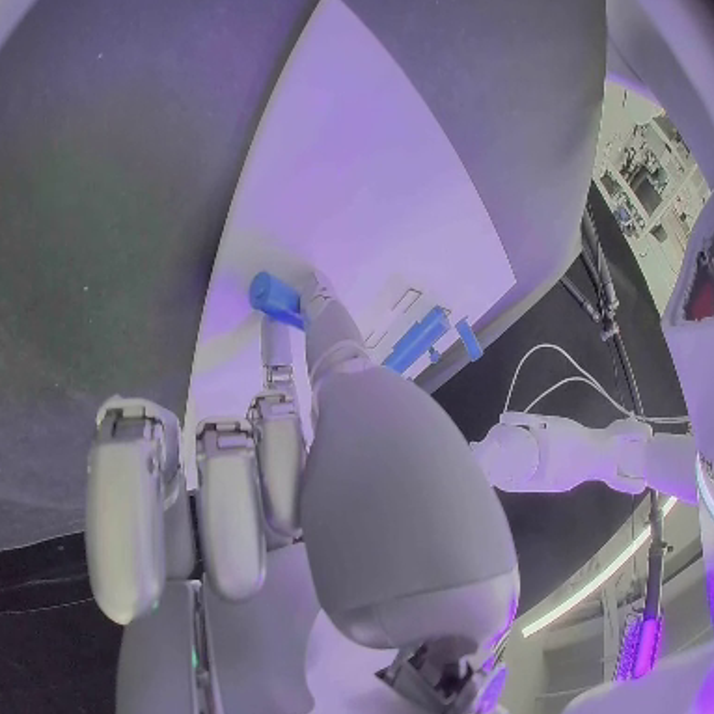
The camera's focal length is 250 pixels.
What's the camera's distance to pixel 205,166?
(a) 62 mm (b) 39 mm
a
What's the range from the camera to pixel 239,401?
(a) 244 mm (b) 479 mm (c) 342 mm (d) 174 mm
d
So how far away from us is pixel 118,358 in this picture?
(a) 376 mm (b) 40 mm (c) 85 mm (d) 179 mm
c
